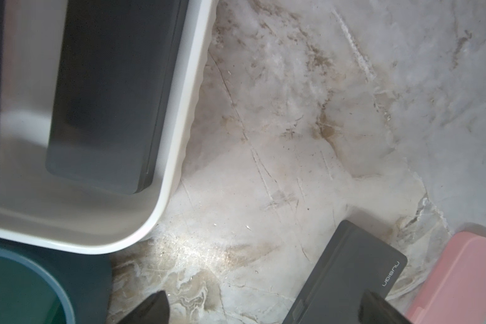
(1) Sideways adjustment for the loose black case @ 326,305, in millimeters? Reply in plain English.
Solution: The left/right displacement of the loose black case @ 326,305 relative to the tool tip is 58 mm right.
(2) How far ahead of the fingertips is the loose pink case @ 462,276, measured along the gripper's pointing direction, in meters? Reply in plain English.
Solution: Along the tool axis, the loose pink case @ 462,276 sits beyond the tool tip by 0.100 m.
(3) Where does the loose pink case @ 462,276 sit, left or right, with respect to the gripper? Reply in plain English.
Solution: Measured against the claw, the loose pink case @ 462,276 lies right.
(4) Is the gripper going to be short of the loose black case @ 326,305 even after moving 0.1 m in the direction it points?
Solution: No.
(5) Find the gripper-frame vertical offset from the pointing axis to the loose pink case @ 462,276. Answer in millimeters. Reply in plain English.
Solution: The up/down move of the end effector in its own frame that lines it up with the loose pink case @ 462,276 is 97 mm down.
